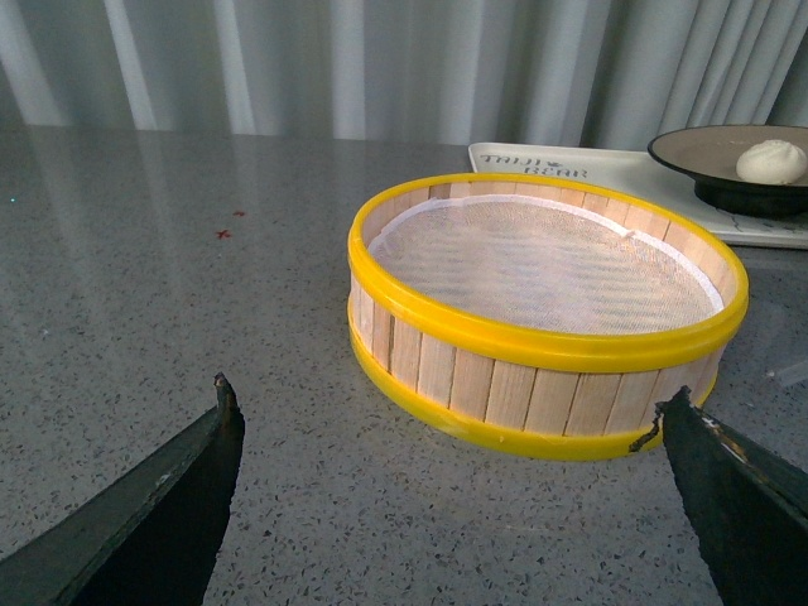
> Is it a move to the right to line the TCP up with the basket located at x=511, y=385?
Yes.
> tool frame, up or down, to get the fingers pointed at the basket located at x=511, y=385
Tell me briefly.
Shift down.
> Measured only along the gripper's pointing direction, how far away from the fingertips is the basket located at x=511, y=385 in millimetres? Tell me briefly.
94 mm more.
